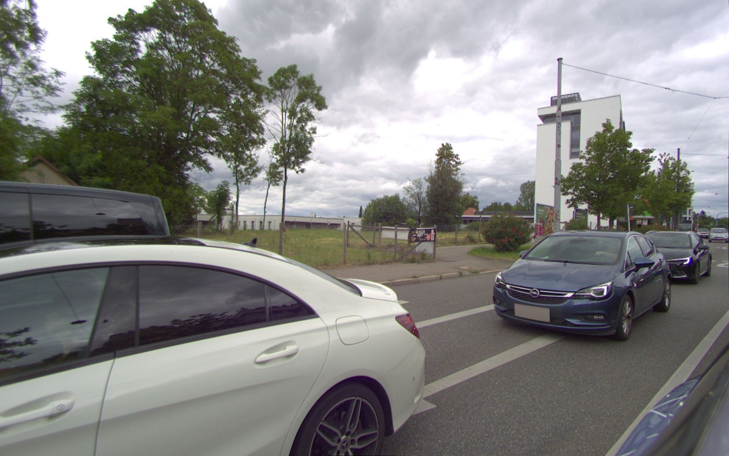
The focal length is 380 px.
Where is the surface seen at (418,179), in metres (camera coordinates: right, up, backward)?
(9.52, 6.85, -60.61)

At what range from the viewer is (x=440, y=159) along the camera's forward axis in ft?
215

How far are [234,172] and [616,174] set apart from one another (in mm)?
33466

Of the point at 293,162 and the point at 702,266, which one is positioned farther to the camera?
the point at 293,162

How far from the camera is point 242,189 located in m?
39.6

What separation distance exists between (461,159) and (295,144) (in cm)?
4198

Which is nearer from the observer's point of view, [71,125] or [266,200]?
[71,125]

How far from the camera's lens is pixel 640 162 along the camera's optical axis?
84.8 feet

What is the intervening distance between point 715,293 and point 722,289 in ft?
3.22

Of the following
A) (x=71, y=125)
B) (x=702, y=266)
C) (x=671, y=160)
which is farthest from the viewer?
(x=671, y=160)

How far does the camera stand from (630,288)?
4974 mm

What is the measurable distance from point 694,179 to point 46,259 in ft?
191

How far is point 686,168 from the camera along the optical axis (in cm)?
4370

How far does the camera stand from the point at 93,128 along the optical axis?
22.1 metres

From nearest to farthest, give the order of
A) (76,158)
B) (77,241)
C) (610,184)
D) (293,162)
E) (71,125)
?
(77,241)
(76,158)
(71,125)
(610,184)
(293,162)

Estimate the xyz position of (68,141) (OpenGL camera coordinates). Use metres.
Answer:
(-15.51, 4.23, -20.11)

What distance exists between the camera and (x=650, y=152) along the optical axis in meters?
25.5

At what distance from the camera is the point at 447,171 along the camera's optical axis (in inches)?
2322

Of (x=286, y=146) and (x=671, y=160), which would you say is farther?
(x=671, y=160)

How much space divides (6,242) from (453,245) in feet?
74.3

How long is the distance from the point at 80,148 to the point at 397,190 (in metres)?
43.4

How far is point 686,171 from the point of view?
42.6 m

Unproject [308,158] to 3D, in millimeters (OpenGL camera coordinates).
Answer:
(-4399, 5324, -32084)
